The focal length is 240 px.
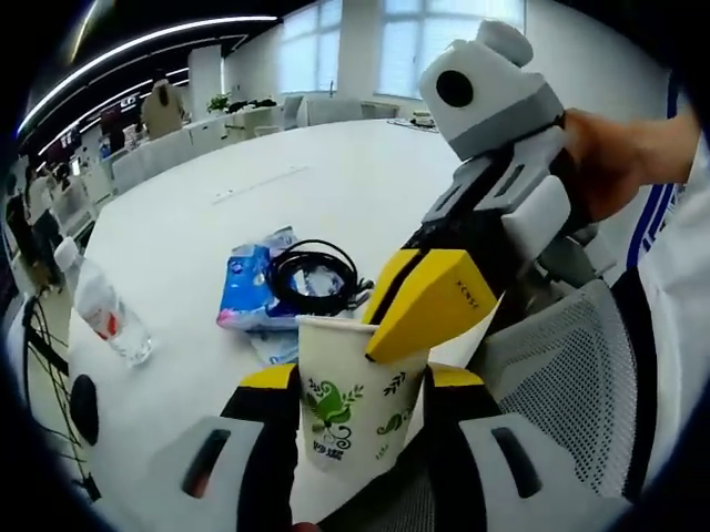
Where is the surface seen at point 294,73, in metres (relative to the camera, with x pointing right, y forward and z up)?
(-1.166, 2.920, 3.286)

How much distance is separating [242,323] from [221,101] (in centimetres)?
389.8

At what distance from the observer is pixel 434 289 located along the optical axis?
0.233ft

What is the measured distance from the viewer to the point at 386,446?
80 mm

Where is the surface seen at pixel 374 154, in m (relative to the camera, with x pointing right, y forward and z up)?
(0.041, 0.731, 0.370)

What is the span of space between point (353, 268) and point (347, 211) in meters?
0.177

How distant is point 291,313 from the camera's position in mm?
230

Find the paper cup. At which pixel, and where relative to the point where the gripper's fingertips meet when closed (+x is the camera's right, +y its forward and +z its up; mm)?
(351, 395), offset (-2, -40, -3)

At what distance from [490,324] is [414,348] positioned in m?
0.251

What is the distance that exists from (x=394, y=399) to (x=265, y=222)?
38.6 centimetres

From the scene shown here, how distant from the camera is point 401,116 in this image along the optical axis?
2354mm

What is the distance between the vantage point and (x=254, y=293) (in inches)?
9.84

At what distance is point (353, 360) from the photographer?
0.088 metres

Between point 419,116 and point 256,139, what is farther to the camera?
point 419,116

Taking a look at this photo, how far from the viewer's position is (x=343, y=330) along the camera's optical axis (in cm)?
9.1

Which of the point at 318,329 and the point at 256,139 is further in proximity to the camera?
the point at 256,139

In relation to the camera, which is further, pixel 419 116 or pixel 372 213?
pixel 419 116

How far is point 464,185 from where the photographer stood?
113 mm
